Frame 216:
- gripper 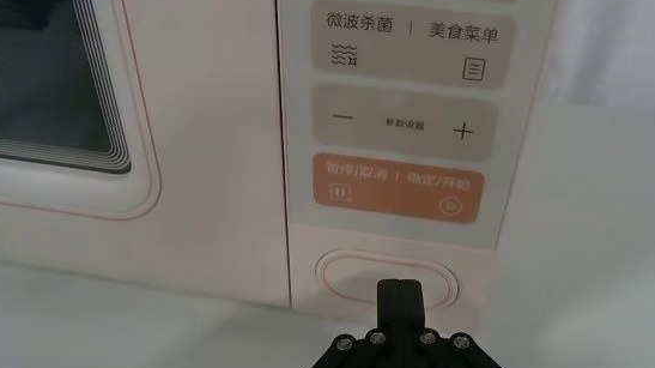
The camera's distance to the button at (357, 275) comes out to 0.190 m.
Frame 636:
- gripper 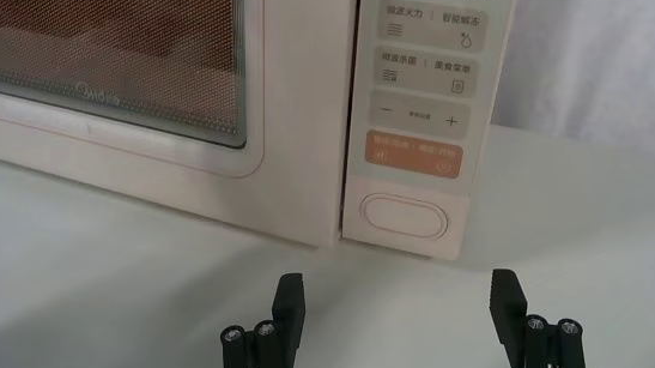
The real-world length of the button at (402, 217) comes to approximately 0.058 m.
